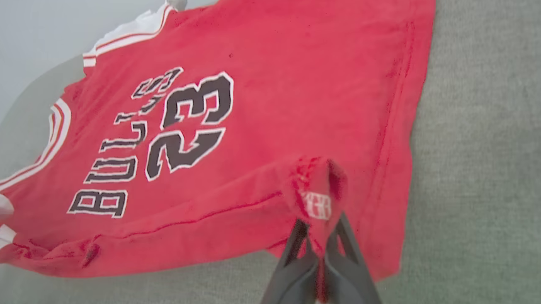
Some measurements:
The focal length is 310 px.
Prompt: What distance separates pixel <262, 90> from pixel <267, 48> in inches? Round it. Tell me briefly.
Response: Straight-line distance, pixel <262, 90> to pixel <267, 48>: 2 inches.

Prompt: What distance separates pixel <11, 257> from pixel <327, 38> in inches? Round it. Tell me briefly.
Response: Straight-line distance, pixel <11, 257> to pixel <327, 38>: 12 inches.

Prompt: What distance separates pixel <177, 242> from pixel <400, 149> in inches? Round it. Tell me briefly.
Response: Straight-line distance, pixel <177, 242> to pixel <400, 149>: 6 inches.

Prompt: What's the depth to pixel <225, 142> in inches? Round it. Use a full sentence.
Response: Pixel <225, 142> has a depth from the camera of 9 inches.

